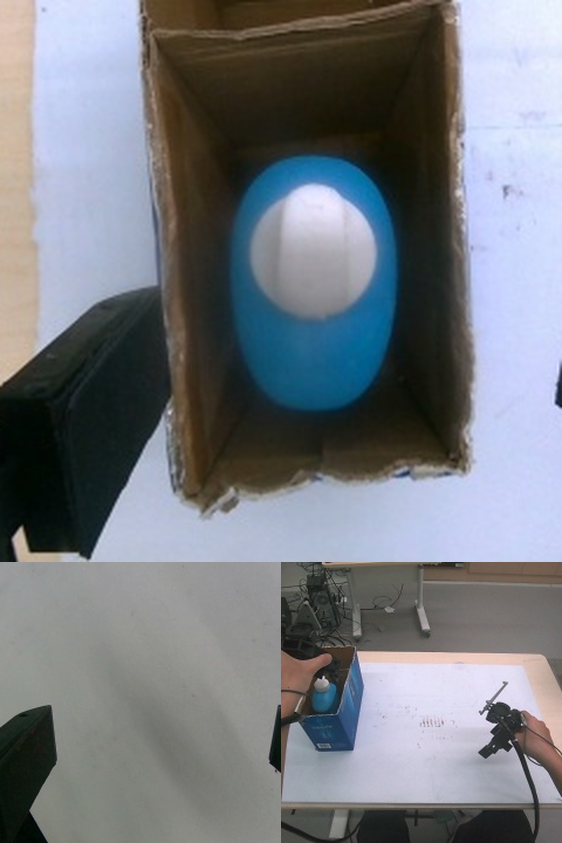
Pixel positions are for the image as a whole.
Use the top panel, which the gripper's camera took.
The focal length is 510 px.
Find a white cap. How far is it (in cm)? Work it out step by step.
Location: (315, 300)
Edges: (262, 291), (364, 215)
Apparent span = √((364 - 262)² + (291 - 215)²) = 127 px
Physical span ≈ 3.3 cm
Depth = focal length × physical span / apparent span = 510 × 3.3 / 127 = 13.3 cm
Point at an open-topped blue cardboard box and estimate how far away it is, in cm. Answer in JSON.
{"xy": [446, 235], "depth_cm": 17.0}
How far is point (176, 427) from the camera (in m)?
0.158
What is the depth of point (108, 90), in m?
0.334
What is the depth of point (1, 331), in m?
0.350
